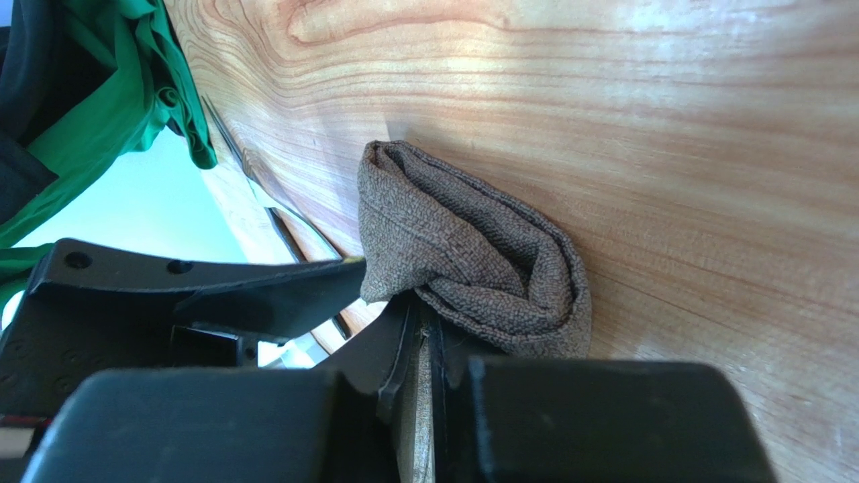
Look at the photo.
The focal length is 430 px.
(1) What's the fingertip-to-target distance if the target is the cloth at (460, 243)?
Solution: The fingertips are 49 mm from the cloth at (460, 243).
